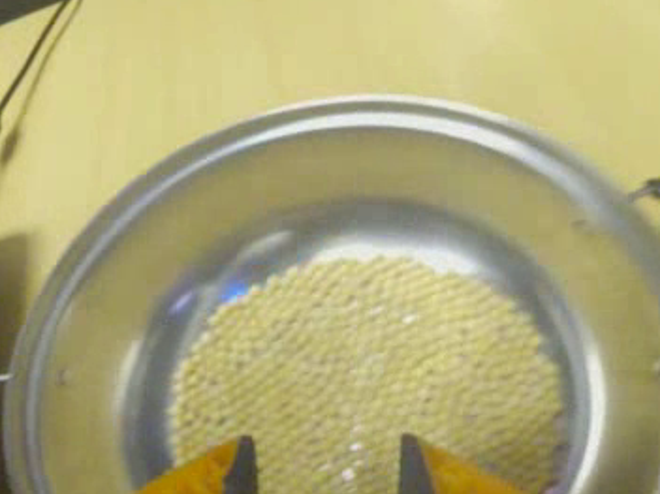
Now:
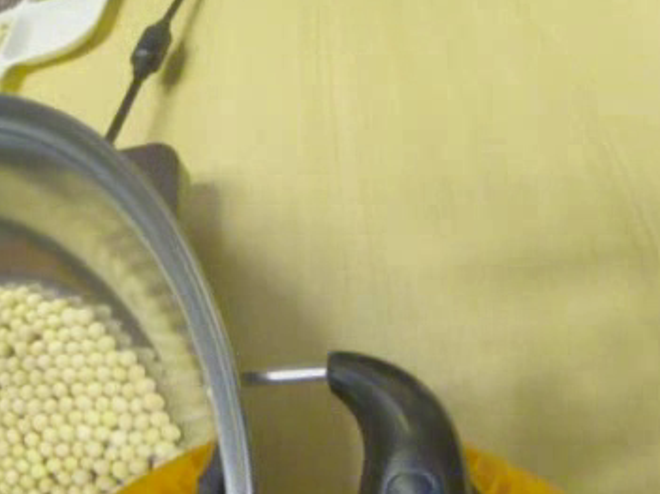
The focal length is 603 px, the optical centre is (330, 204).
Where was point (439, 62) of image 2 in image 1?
[193, 115]
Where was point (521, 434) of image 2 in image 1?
[221, 411]
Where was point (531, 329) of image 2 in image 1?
[233, 326]
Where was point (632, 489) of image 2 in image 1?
[317, 459]
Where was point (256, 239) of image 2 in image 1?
[49, 274]
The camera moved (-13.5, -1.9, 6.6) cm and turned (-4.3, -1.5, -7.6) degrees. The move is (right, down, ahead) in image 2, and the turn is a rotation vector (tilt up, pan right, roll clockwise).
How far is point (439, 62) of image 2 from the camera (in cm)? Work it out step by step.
In image 1: (193, 115)
Lens distortion: too large to triangulate
Depth by eye ≈ 33.6 cm
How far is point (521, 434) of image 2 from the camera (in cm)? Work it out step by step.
In image 1: (221, 411)
Lens distortion: too large to triangulate
Depth by eye ≈ 21.7 cm
